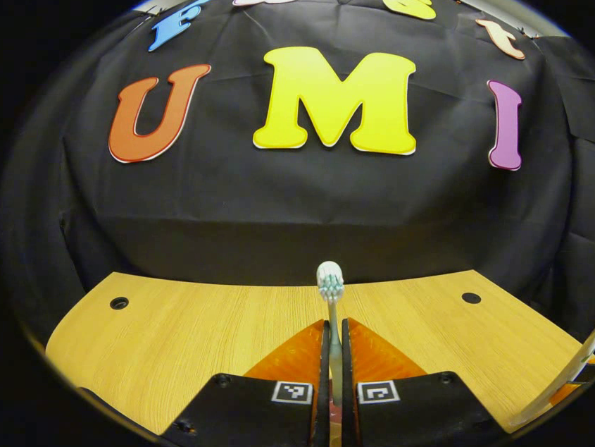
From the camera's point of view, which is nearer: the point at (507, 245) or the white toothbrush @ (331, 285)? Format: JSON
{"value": "white toothbrush @ (331, 285)"}
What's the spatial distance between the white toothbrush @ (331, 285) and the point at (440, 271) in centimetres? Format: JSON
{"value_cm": 51.3}
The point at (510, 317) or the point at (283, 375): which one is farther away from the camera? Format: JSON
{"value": "point at (510, 317)"}
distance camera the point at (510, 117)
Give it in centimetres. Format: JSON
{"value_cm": 31.2}
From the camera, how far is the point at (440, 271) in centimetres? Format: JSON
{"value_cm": 48.6}
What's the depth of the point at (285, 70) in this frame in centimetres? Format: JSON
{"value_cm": 37.1}
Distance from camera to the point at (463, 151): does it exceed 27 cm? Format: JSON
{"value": true}
